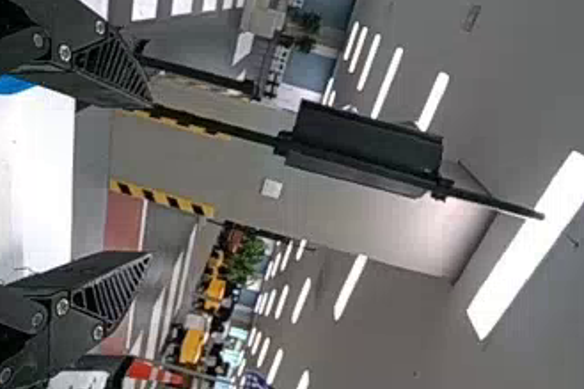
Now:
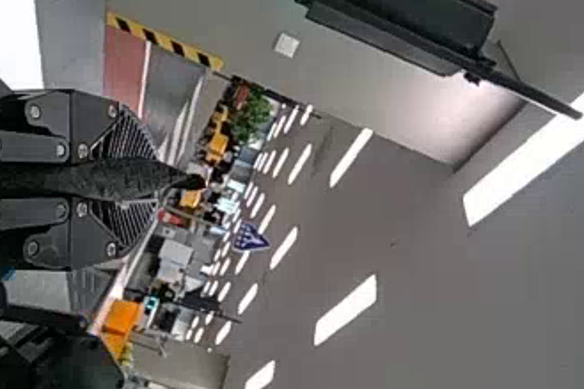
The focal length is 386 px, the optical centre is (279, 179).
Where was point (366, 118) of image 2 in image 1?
[355, 243]
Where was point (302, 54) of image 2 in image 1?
[287, 194]
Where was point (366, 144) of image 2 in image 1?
[363, 270]
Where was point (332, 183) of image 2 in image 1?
[337, 315]
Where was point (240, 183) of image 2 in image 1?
[242, 330]
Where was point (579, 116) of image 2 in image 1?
[543, 216]
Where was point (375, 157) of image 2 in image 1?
[375, 282]
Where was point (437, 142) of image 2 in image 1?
[428, 259]
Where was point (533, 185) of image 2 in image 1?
[528, 287]
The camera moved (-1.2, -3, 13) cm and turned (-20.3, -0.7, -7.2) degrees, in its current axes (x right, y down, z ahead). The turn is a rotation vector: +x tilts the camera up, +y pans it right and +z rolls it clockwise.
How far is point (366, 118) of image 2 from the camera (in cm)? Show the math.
Same point in image 1: (355, 243)
Lens distortion: small
Corrected for the turn = (355, 243) rotated by (20.3, 0.7, 7.2) degrees = (360, 115)
Shift in x = 360 - 366 = -6 px, too small to triangulate
Depth: about 269.6 cm
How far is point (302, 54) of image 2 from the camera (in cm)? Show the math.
Same point in image 1: (287, 194)
Lens distortion: small
Corrected for the turn = (287, 194) rotated by (20.3, 0.7, 7.2) degrees = (299, 55)
Shift in x = 299 - 302 = -3 px, too small to triangulate
Depth: about 245.0 cm
